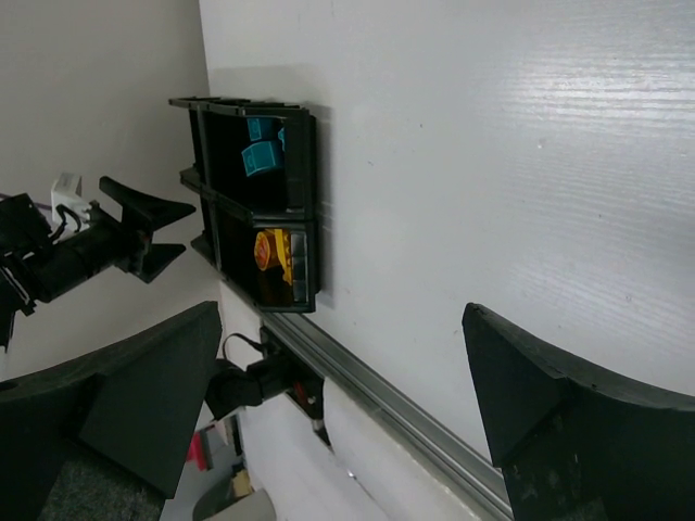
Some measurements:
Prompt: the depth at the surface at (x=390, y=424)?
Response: 50.5 centimeters.

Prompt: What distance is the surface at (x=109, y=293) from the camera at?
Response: 76.9 centimeters.

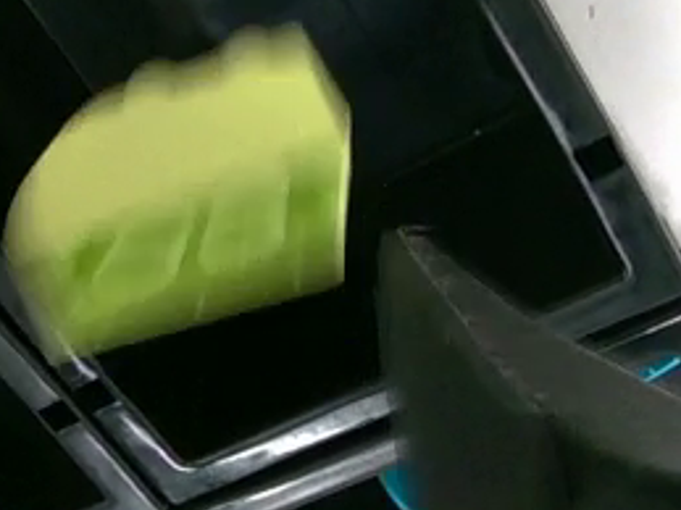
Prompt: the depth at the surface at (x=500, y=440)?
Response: 9.4 centimeters.

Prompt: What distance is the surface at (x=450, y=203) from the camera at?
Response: 25.4 centimeters.

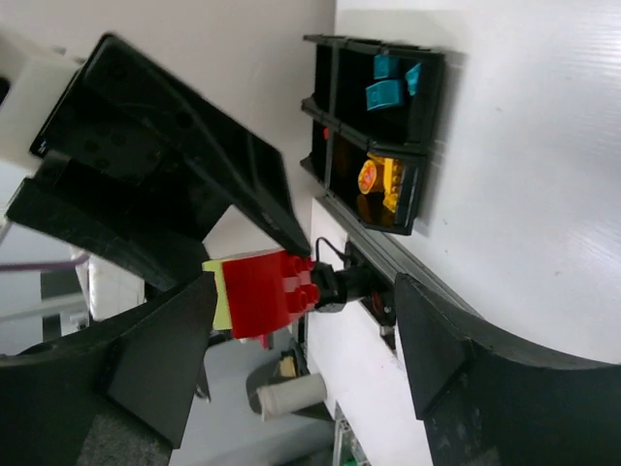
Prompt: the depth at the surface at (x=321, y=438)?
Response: 278.6 centimeters.

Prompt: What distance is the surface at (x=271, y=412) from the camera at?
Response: 102.3 centimeters.

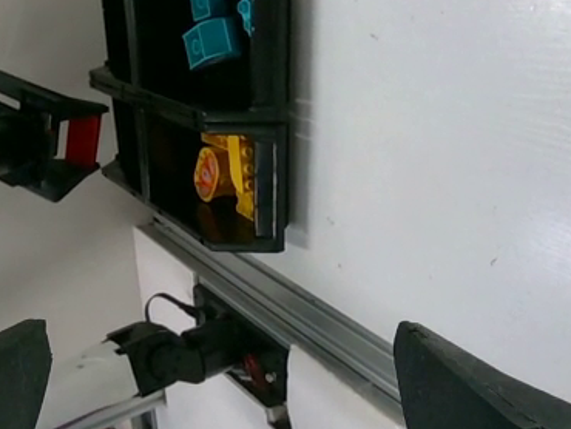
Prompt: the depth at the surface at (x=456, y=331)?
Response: 44.3 centimeters.

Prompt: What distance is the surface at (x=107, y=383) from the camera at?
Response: 61.1 centimeters.

